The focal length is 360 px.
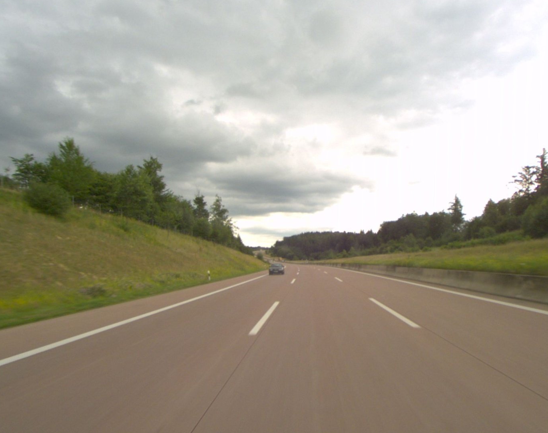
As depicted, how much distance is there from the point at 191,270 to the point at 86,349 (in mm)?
33026

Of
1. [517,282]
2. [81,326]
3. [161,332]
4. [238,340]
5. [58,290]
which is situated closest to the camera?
[238,340]

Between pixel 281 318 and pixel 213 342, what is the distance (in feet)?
10.4

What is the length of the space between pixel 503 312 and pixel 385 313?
3238mm

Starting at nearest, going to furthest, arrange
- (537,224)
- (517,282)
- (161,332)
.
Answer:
(161,332) → (517,282) → (537,224)

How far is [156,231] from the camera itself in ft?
196

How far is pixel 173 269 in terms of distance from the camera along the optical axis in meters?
37.4

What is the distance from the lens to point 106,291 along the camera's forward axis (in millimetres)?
18546

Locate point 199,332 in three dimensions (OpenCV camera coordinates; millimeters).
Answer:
(-1764, 2834, 8686)

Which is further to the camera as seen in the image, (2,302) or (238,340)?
(2,302)

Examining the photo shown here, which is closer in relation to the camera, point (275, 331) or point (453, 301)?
point (275, 331)

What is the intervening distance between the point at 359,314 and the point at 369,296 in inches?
203

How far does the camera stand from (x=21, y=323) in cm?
1112

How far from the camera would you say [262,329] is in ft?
28.4

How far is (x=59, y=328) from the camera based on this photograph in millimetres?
10325

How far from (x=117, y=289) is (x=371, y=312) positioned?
15.7 metres

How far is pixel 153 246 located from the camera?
4582 centimetres

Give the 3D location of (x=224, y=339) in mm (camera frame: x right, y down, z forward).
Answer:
(-1050, 2674, 7713)

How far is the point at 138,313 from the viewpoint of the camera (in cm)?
1273

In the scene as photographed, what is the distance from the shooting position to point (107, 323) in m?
10.8

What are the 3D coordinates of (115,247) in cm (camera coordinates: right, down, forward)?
(-1451, 305, 3534)

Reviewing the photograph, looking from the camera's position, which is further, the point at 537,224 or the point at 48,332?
the point at 537,224

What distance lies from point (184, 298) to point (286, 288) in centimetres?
593
